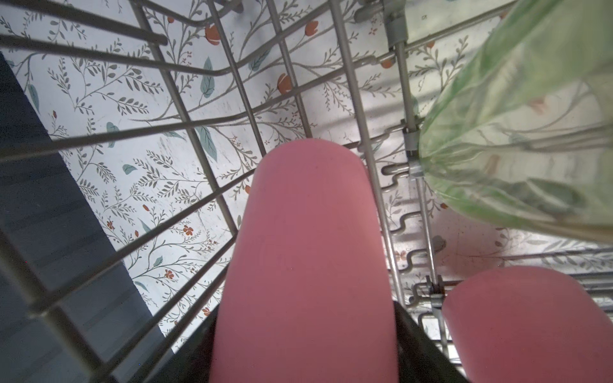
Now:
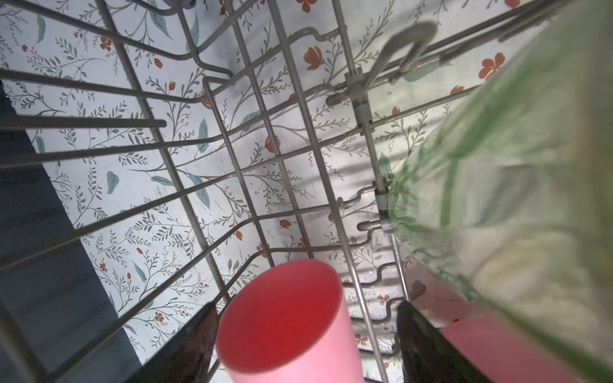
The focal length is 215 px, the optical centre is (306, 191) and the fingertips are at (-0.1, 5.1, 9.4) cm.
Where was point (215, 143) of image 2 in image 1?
[222, 84]
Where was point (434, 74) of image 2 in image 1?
out of view
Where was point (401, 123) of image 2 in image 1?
[435, 55]
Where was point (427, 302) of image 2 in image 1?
[446, 258]
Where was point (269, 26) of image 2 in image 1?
out of view
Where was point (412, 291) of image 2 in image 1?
[432, 245]
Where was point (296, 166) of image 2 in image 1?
[311, 111]
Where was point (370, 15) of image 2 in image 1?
out of view
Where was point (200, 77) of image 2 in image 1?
[203, 3]
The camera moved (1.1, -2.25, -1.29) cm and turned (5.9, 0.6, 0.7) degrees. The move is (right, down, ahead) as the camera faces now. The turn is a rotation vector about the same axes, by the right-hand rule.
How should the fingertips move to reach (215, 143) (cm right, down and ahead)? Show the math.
In image 1: (222, 84)
Lens distortion: small, but non-square pixels can throw off triangulation
Depth ≈ 21.4 cm
Right of the camera ≈ -9.1 cm
Down from the camera ≈ -4.5 cm
From the fingertips = (right, down, depth) - fingertips = (-9.1, -4.5, 21.4) - (-0.1, 5.1, 9.4) = (-9.0, -9.6, 12.0) cm
Between the fingers? no
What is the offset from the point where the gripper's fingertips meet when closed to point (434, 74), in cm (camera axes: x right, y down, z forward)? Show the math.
In image 1: out of view, so can't triangulate
Depth ≈ 15.6 cm
Right of the camera ≈ 9.2 cm
Down from the camera ≈ -8.0 cm
From the fingertips = (right, down, depth) - fingertips = (9.2, -8.0, 15.6) - (-0.1, 5.1, 9.4) = (9.3, -13.1, 6.2) cm
Between the fingers? no
